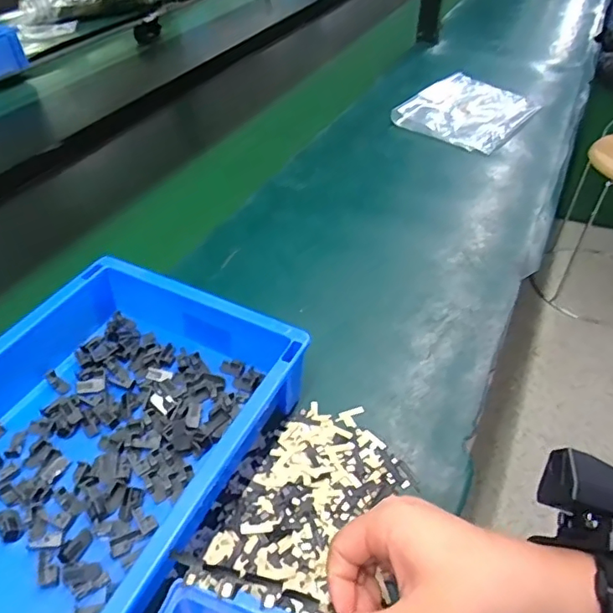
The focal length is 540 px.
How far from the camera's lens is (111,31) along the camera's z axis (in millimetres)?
1152

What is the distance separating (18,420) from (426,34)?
1.07m

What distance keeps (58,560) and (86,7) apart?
133.5 centimetres

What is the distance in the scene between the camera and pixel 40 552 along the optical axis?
0.34 metres

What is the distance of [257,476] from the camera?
0.41 meters

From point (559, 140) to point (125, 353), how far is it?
73.3 cm

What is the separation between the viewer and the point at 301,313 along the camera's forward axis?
0.54m

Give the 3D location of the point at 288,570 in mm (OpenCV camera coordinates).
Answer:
(-12, 174, 354)

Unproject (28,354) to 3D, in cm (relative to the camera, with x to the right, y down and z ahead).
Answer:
(-23.7, 4.1, 45.8)

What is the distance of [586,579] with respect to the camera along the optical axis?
255mm

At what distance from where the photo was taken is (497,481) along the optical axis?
3.862 ft

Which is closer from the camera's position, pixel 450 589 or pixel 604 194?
pixel 450 589

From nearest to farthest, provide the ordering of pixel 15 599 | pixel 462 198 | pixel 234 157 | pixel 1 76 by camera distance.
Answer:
1. pixel 15 599
2. pixel 462 198
3. pixel 234 157
4. pixel 1 76

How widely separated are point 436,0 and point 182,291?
3.049 ft

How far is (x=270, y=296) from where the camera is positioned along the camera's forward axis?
0.59 m

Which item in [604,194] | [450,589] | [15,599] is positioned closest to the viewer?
[450,589]

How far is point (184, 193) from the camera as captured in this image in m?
0.84

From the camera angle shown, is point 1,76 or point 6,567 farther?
point 1,76

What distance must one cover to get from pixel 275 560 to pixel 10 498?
0.609 feet

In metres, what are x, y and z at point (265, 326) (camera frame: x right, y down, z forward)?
(-0.033, 0.016, 0.430)

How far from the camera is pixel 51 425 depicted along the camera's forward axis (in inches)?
16.12

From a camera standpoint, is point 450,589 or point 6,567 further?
point 6,567

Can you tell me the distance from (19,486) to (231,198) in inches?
22.23
